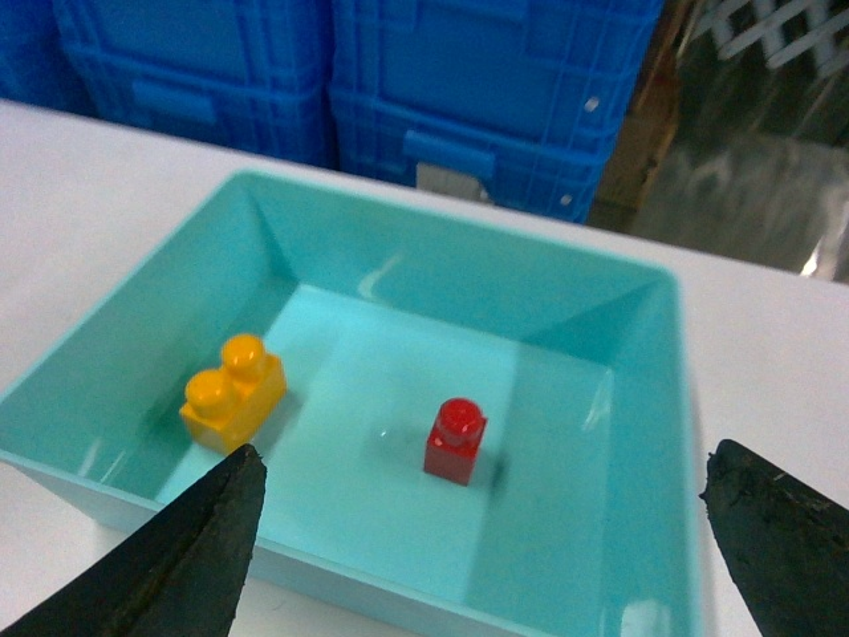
(1) Because of the yellow brick at [232, 389], which side of the frame is the risky lane, right or left?
Solution: Left.
(2) For a person standing opposite the camera and facing it, which side of the red block at [454, 438] is the yellow brick at [232, 389] on from their point of view, right or left?
Solution: Right.
